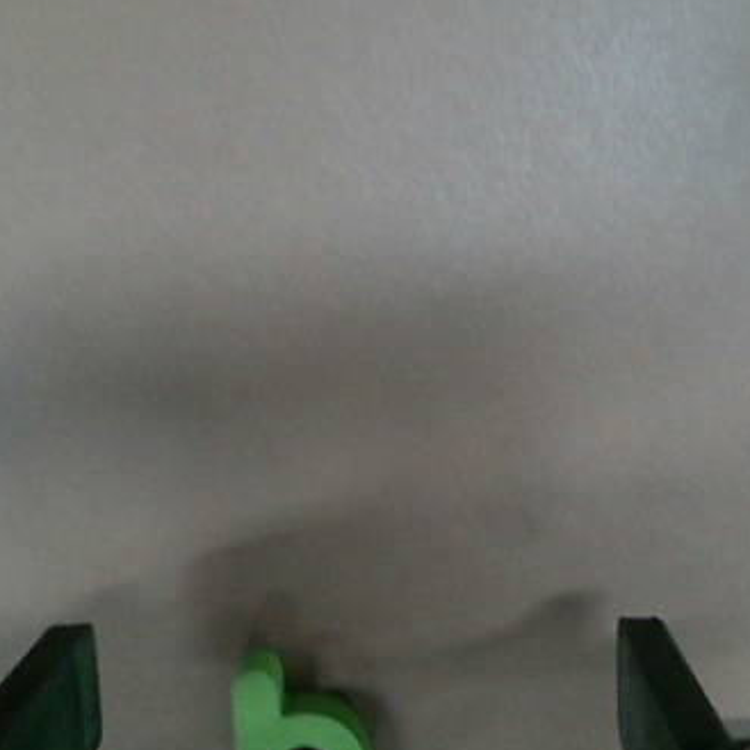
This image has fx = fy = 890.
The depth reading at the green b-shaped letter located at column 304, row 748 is 0.166 m.
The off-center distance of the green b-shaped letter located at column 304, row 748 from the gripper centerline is 0.011 m to the left.
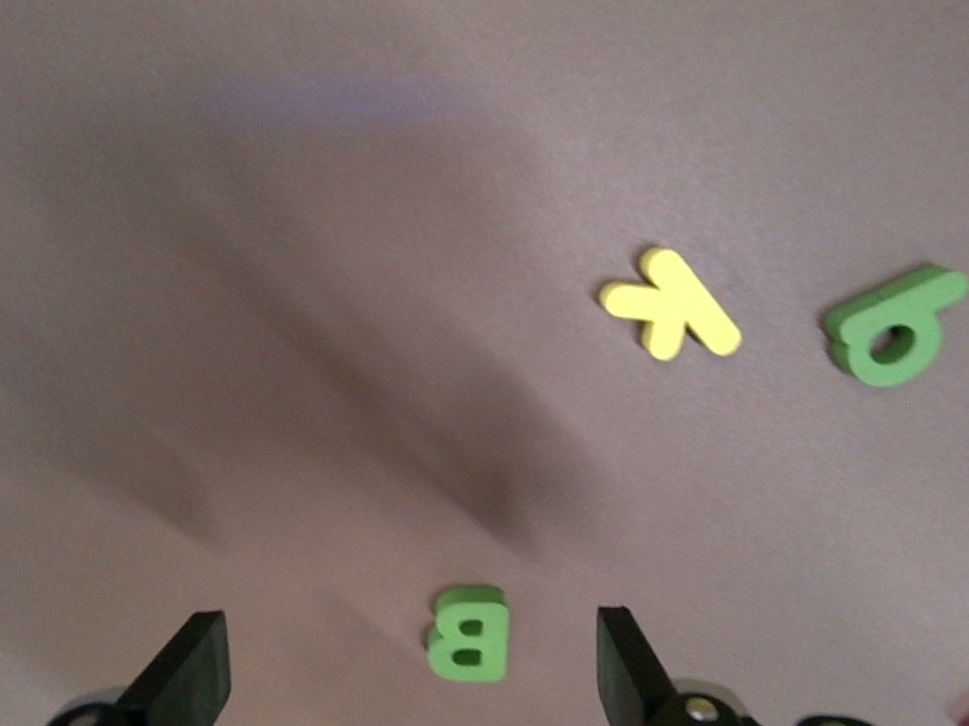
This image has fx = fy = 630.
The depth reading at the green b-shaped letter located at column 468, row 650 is 0.204 m.
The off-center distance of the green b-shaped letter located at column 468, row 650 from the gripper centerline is 0.016 m to the right.
